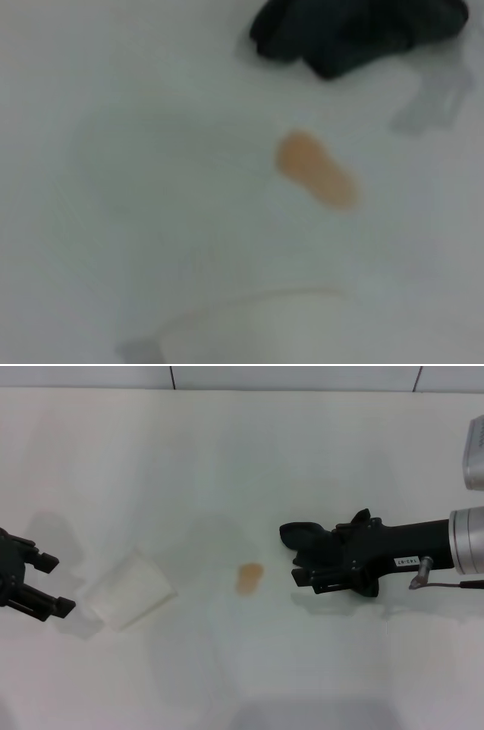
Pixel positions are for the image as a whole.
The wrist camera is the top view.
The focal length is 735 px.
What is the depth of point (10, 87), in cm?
35.7
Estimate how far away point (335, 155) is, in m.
0.379
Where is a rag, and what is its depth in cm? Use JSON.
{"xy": [357, 17], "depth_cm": 40.3}
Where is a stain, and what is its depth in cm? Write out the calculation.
Location: (316, 169)
Edge pixels: (279, 142), (357, 198)
Size in pixels = sqrt((357 - 279)**2 + (198 - 142)**2) = 96 px
Physical size ~ 4.8 cm
Distance from the camera = focal length * physical size / size in pixels = 735 * 4.8 / 96 = 36.8 cm
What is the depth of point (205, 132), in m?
0.369
